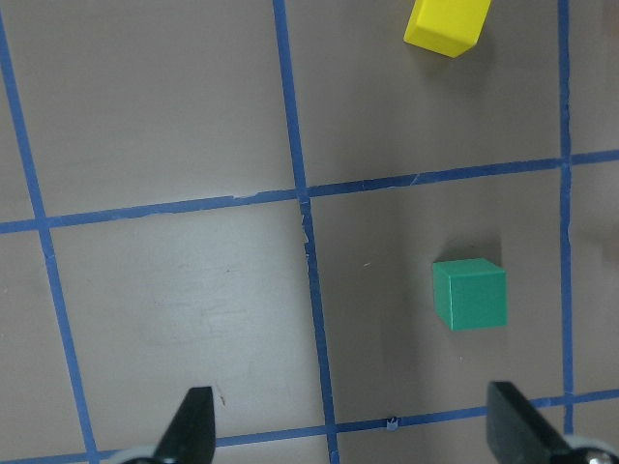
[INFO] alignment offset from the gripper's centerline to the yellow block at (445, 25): 8.7 cm to the right, 19.4 cm up
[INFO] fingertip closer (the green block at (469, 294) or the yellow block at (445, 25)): green block
